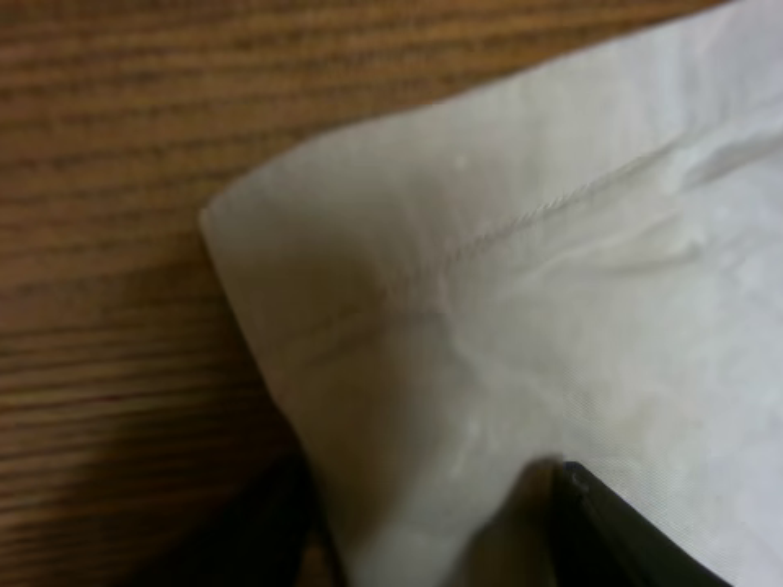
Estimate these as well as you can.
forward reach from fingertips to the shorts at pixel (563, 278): 2 centimeters
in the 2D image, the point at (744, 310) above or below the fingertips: above
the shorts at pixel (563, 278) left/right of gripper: right
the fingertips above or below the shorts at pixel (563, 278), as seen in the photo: below
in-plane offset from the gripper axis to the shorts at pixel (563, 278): right by 2 centimeters, then up by 3 centimeters
